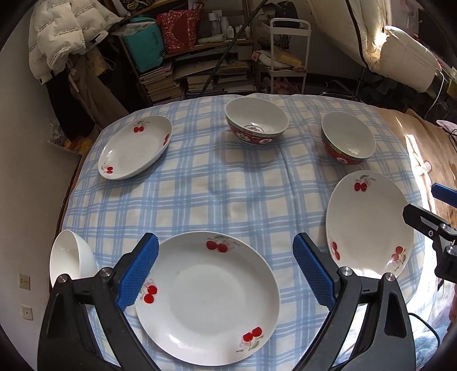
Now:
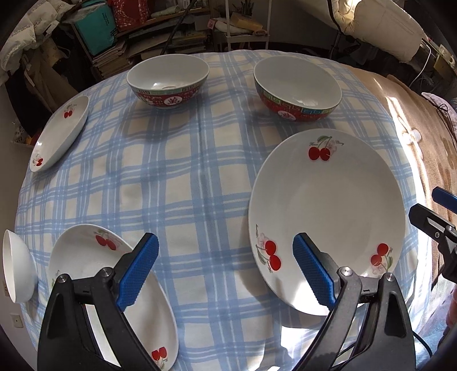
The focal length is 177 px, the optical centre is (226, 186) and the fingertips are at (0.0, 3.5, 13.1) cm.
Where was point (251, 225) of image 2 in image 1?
[327, 232]
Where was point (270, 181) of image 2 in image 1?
[335, 204]
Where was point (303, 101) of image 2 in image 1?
[351, 149]
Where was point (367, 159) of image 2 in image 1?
[389, 190]
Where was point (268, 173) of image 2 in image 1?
[334, 200]
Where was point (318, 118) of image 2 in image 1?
[360, 162]
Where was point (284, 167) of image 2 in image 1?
[341, 195]
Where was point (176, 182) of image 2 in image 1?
[275, 203]
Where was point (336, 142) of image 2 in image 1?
[371, 179]
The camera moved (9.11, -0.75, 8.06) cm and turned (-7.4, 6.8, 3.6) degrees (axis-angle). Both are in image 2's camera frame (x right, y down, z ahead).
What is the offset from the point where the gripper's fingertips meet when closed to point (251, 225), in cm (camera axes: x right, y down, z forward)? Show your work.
Match in image 1: (327, 232)
Lens distortion: too large to triangulate
Depth by eye ≈ 14.0 cm
Right of the camera = (x − centre x) × depth / focal length = (251 − 226) × 14.0 / 177 = 2.0 cm
Down from the camera = (y − centre y) × depth / focal length = (225 − 186) × 14.0 / 177 = 3.1 cm
From the fingertips = (right, down, depth) − fingertips = (2.0, 3.1, 14.0) − (0.0, 3.5, 13.1) = (2.0, -0.4, 0.9) cm
Between the fingers? maybe
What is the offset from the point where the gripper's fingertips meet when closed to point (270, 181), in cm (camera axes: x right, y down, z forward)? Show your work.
Match in image 1: (335, 204)
Lens distortion: too large to triangulate
Depth by eye ≈ 16.0 cm
Right of the camera = (x − centre x) × depth / focal length = (270 − 226) × 16.0 / 177 = 4.0 cm
Down from the camera = (y − centre y) × depth / focal length = (181 − 186) × 16.0 / 177 = -0.5 cm
From the fingertips = (right, down, depth) − fingertips = (4.0, -0.5, 16.0) − (0.0, 3.5, 13.1) = (4.0, -4.0, 2.9) cm
Between the fingers? no
